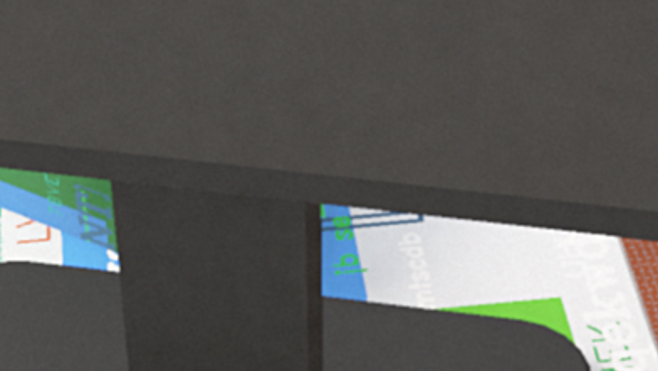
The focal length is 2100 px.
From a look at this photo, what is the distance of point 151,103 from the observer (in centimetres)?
54.7

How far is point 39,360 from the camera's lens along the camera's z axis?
687 millimetres

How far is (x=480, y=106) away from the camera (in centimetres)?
52.9

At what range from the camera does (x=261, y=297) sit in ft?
1.98

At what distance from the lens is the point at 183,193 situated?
1.905ft

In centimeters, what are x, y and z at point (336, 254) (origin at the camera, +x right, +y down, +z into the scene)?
(0.3, 2.4, 73.8)

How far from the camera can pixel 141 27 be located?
0.53 m

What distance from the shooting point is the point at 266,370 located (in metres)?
0.62

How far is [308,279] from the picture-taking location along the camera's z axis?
0.60 m

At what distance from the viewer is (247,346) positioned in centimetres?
61.7
